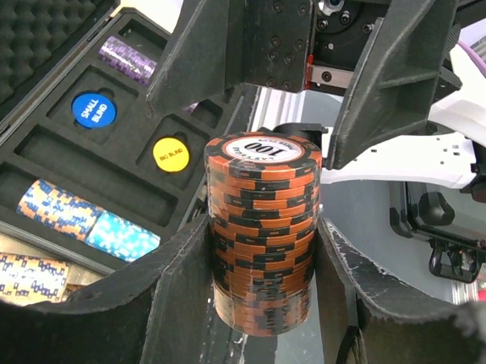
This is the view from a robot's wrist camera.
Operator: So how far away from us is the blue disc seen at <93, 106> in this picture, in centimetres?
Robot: The camera is 44.8 cm from the blue disc seen at <93, 106>.
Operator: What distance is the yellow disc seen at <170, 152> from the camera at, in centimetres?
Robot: About 48.2 cm.
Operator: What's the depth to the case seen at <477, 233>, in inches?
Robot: The camera is 26.3 in from the case seen at <477, 233>.
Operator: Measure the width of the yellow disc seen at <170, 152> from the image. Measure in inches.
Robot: Approximately 1.9 in.
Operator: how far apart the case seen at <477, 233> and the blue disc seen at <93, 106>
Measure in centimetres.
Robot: They're about 66.3 cm apart.
